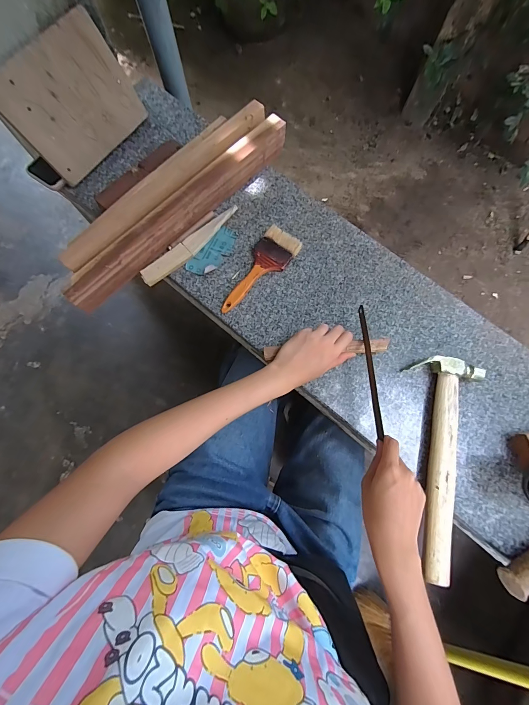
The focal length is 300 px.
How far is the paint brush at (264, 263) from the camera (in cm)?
52.7
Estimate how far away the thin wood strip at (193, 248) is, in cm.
53.7
